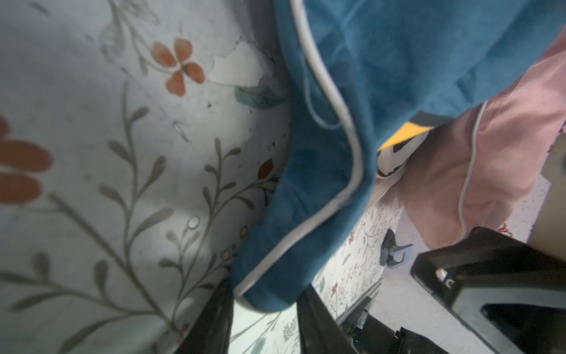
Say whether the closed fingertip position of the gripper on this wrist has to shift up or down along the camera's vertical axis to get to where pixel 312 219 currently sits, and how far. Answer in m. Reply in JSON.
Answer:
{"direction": "up", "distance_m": 0.035}

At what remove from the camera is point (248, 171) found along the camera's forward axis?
0.084m

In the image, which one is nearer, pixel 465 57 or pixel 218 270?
pixel 465 57

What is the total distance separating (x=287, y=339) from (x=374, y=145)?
0.159 metres

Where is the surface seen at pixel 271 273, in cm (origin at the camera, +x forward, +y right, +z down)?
(8.2, -0.2, 3.8)

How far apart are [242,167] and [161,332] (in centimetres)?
6.4

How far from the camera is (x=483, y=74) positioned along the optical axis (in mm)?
71

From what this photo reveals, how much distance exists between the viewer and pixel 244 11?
66 millimetres

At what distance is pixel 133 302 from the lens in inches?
2.49

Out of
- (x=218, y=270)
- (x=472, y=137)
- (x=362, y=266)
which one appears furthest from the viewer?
(x=362, y=266)

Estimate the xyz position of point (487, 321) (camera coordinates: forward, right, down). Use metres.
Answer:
(0.106, 0.113, 0.073)

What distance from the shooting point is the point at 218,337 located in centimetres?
7.9

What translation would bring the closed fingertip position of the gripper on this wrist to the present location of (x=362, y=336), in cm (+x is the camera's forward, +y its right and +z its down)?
(28.5, 16.7, 23.9)

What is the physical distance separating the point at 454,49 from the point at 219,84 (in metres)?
0.073

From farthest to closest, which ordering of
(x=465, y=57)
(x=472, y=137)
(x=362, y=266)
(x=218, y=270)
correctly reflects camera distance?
(x=362, y=266) > (x=472, y=137) > (x=218, y=270) > (x=465, y=57)

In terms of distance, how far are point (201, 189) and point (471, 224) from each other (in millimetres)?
321

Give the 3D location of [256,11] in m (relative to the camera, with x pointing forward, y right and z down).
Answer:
(0.069, -0.007, -0.053)

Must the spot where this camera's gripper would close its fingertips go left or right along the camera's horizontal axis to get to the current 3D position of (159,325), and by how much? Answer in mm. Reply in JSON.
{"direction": "left", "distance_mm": 42}

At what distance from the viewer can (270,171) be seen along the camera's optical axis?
95mm

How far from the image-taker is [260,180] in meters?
0.091

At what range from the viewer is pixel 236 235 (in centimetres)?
8.9

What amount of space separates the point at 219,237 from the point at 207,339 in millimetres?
33

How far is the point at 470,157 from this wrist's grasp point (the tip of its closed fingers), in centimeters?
26.2

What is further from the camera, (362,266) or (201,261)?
(362,266)

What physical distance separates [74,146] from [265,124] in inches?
2.32

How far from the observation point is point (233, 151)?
0.077 meters

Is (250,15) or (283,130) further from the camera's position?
(283,130)
